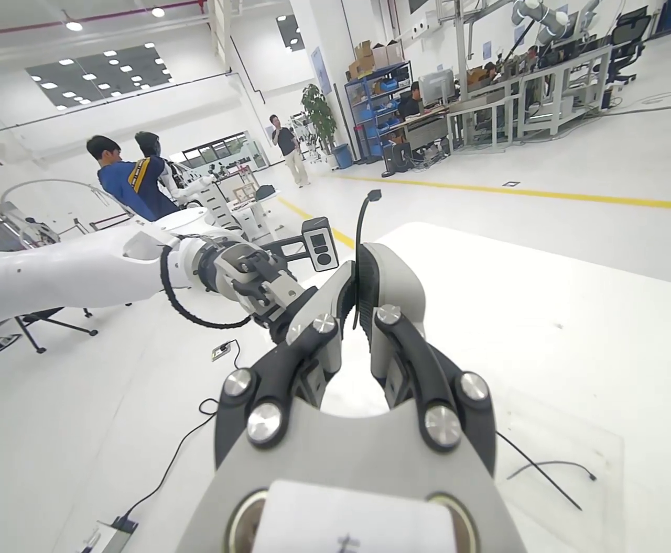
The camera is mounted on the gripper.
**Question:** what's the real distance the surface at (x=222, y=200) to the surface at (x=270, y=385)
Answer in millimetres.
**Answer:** 3578 millimetres

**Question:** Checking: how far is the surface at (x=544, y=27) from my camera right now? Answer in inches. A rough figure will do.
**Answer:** 109 inches

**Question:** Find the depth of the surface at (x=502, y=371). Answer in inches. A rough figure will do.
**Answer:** 13 inches

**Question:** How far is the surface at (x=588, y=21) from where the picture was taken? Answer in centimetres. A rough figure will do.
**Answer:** 272 centimetres

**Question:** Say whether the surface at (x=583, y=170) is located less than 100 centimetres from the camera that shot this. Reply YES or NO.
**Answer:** NO

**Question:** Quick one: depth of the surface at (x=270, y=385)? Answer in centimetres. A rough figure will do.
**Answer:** 7 centimetres

